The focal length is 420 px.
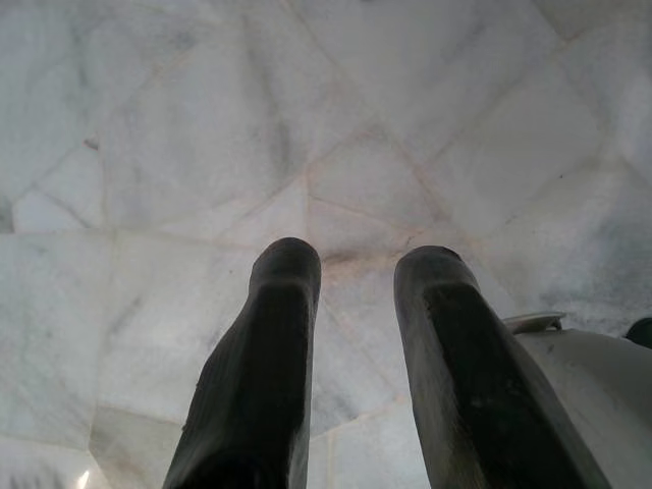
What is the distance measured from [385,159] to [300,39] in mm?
249

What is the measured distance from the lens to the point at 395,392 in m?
0.638

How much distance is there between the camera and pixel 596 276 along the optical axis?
59.0 cm

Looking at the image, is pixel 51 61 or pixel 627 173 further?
pixel 51 61

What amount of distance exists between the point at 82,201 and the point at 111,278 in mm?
156

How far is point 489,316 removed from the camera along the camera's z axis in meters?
0.070

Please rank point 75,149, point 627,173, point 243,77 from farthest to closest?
1. point 75,149
2. point 243,77
3. point 627,173

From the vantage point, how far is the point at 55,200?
30.48 inches

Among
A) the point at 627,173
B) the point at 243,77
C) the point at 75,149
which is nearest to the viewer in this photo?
the point at 627,173

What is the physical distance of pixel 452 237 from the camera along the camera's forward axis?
2.053 ft

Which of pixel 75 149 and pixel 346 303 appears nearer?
pixel 346 303

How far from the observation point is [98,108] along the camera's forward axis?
763mm

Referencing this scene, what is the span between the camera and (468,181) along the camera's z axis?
62.3 cm

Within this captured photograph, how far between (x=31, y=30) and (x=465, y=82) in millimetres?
833

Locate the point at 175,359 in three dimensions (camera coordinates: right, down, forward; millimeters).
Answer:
(-258, 200, 715)

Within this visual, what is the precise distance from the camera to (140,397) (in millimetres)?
729

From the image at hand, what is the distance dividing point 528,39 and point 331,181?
0.366 m

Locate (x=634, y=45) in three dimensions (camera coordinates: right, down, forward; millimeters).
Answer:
(449, -288, 591)

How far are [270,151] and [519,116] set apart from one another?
0.390 m

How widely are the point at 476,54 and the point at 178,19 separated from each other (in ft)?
1.678

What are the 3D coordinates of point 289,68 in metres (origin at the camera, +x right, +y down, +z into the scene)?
(-0.057, -0.290, 0.681)

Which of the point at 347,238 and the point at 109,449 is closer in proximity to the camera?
the point at 347,238

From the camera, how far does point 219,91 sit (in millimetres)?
705
